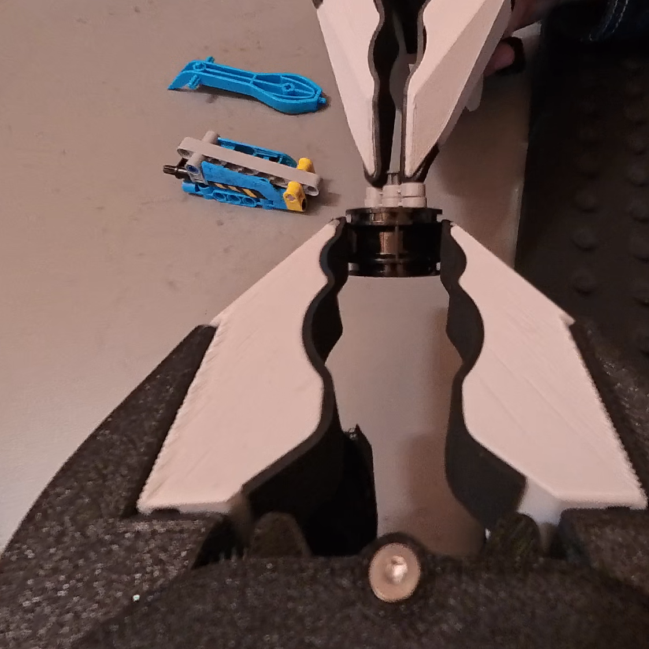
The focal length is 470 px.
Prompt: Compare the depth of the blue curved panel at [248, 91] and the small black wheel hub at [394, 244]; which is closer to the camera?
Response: the small black wheel hub

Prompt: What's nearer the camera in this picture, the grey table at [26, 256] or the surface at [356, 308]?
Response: the surface at [356, 308]

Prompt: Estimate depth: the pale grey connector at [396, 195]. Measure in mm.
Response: 137mm

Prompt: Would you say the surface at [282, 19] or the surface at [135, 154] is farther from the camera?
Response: the surface at [282, 19]

